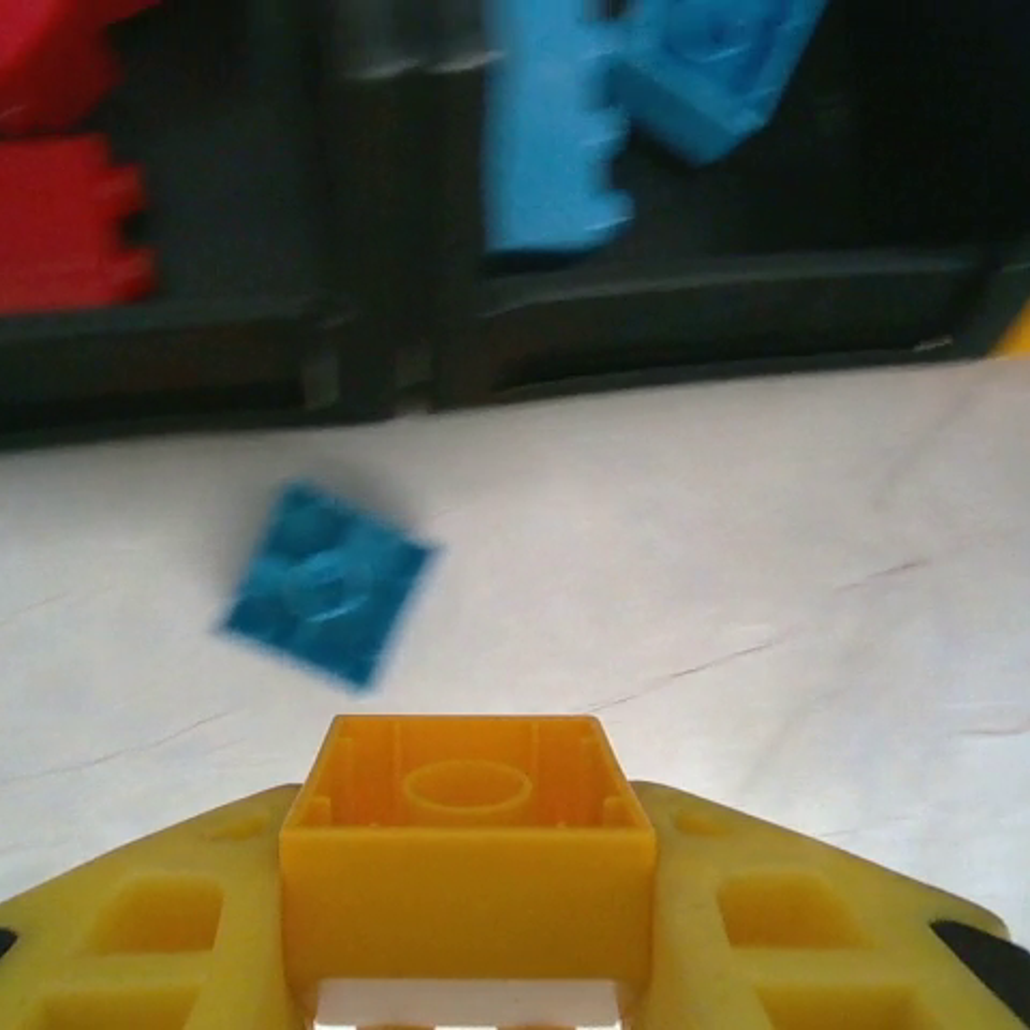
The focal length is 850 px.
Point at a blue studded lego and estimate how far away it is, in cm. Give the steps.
Location: (331, 578)
Edges: (294, 657), (362, 511)
Apparent size = √((362 - 294)² + (657 - 511)²) = 161 px
Physical size ≈ 3.1 cm
Distance from the camera = focal length · physical size / apparent size = 850 · 3.1 / 161 = 16.4 cm
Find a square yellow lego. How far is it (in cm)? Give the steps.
Location: (460, 846)
Edges: (282, 861), (655, 849)
Apparent size = √((655 - 282)² + (861 - 849)²) = 373 px
Physical size ≈ 3.0 cm
Distance from the camera = focal length · physical size / apparent size = 850 · 3.0 / 373 = 6.8 cm
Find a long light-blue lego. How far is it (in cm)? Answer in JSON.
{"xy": [554, 129], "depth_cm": 15.0}
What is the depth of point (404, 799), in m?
0.078
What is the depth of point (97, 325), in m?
0.129
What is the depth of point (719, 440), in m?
0.194
